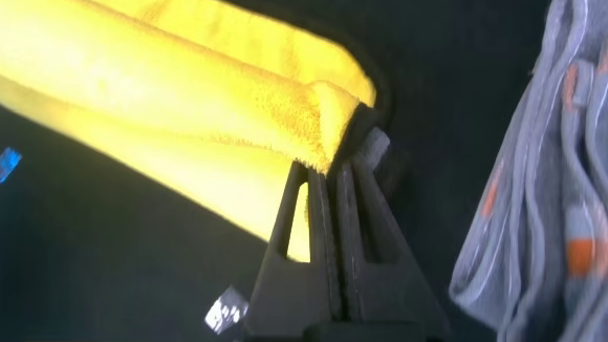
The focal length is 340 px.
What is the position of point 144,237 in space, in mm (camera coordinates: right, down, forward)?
(-108, 45, 227)

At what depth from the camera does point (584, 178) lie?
0.145m

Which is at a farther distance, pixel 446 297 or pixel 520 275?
pixel 446 297

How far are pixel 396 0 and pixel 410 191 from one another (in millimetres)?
112

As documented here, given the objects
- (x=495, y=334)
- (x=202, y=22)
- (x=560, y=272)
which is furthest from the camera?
(x=202, y=22)

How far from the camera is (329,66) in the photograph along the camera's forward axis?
20.3cm

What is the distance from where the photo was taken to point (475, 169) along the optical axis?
189 mm

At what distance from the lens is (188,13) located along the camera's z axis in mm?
224

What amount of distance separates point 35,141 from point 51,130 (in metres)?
0.016

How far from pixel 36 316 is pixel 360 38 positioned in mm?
296

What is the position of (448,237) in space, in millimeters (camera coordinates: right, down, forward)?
(80, 37, 190)

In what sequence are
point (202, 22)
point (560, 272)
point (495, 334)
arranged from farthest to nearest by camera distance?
point (202, 22)
point (495, 334)
point (560, 272)

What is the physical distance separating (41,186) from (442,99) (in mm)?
280

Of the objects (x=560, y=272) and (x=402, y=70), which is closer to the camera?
(x=560, y=272)

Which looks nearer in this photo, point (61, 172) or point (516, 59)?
point (516, 59)

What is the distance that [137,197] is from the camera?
229 millimetres

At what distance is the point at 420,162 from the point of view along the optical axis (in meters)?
0.195

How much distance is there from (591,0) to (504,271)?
136mm

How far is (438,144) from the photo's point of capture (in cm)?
19.3

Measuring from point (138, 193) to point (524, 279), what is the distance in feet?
0.745

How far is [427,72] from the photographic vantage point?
19.5cm

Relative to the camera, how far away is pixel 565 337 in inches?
5.17

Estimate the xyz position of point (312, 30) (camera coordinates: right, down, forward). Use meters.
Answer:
(0.005, -0.086, 0.209)
